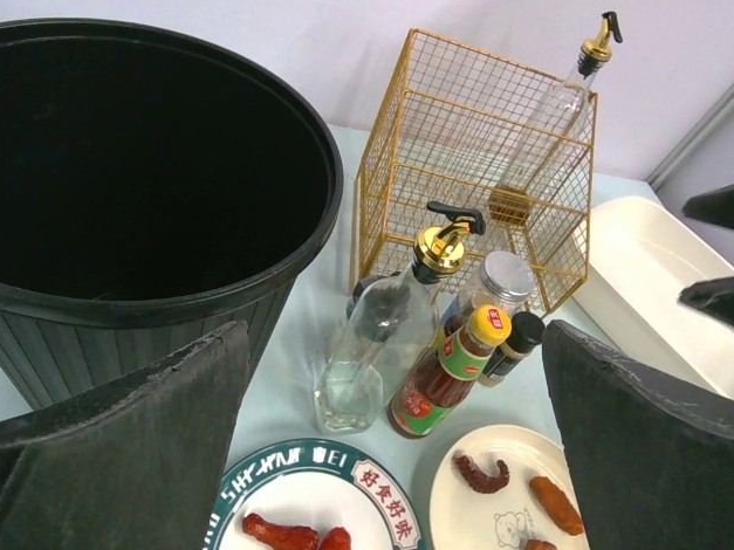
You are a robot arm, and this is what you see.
Name the object, the bottle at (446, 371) or the gold pourer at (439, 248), that is farther from the gripper's fingertips.
A) the gold pourer
B) the bottle
B
Measured from the gripper's fingertips, which is farther: the black-lidded jar or the cap at (488, 321)?
A) the cap
B) the black-lidded jar
B
